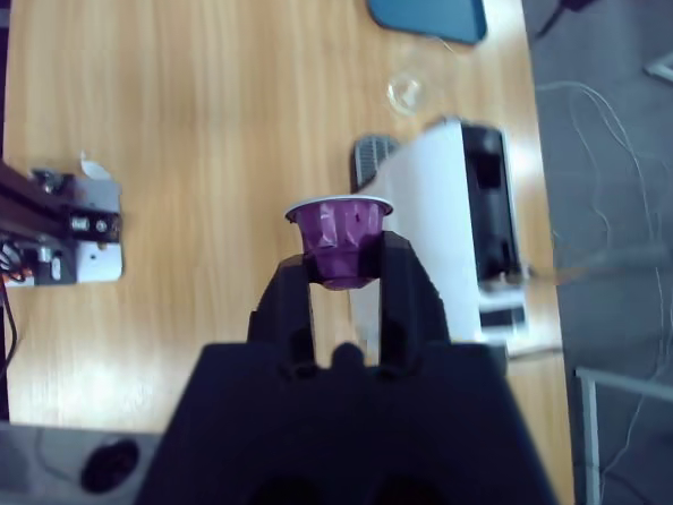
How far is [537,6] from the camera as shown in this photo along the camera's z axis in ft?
5.95

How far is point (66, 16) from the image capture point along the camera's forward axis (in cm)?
38.7

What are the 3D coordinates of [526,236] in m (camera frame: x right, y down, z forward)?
(0.346, -0.030, 0.606)

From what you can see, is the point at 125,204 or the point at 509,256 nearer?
the point at 509,256

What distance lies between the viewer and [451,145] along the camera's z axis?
0.978 ft

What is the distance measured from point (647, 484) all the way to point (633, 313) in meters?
1.00

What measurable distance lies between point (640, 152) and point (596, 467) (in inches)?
72.79

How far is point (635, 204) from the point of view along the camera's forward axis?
194.7 centimetres

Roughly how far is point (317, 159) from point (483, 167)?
9.61 inches

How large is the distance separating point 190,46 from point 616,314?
2275mm

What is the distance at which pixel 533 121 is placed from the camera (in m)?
0.64

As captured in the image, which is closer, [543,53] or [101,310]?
[101,310]

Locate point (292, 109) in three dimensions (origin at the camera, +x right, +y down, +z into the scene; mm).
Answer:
(-60, -197, 473)

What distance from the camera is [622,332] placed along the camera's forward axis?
70.70 inches

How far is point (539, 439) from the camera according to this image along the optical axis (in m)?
0.57

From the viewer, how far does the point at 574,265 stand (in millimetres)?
1700

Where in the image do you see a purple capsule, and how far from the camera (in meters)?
(339, 239), 0.108 meters

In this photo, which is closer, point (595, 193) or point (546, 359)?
point (546, 359)
